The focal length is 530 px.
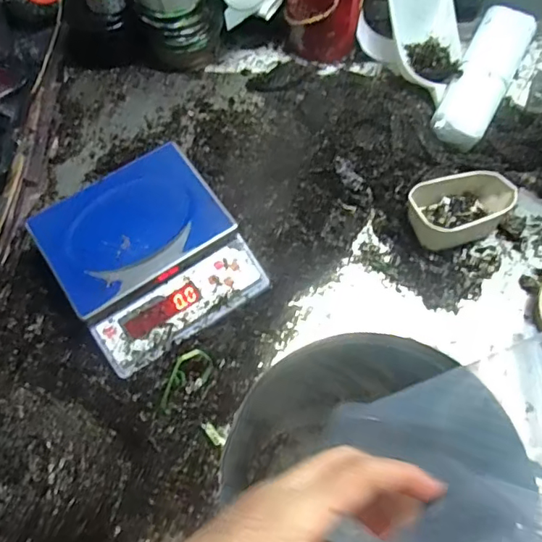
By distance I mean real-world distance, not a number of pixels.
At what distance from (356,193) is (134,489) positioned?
1.973 ft

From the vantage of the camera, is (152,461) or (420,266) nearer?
(152,461)

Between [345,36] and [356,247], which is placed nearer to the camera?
[356,247]

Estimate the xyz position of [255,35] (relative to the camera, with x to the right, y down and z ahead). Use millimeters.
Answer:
(-32, -490, 1096)

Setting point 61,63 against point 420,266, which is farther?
point 61,63

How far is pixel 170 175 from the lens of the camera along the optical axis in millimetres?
848

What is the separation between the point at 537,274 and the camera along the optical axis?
2.995 feet

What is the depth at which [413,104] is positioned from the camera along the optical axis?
3.279ft

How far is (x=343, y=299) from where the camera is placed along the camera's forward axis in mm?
895

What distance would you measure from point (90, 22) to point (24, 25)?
0.586 metres

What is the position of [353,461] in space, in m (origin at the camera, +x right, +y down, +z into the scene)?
(0.042, 0.096, 0.266)

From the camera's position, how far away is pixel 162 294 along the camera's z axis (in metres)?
0.820

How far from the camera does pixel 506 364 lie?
0.846 metres

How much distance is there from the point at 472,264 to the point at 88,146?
740 mm

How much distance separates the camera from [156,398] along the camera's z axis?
788 mm

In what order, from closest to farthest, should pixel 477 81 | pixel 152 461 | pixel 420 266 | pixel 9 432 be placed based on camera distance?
1. pixel 9 432
2. pixel 152 461
3. pixel 420 266
4. pixel 477 81

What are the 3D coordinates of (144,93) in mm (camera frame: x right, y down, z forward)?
(-253, -356, 1053)

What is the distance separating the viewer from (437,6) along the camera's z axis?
1.051m

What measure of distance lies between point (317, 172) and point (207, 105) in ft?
0.890

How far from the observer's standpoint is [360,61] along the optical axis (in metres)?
1.083

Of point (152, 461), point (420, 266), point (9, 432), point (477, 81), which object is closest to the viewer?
point (9, 432)

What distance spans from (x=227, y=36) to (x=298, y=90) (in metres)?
0.197

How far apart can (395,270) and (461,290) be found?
0.374 ft
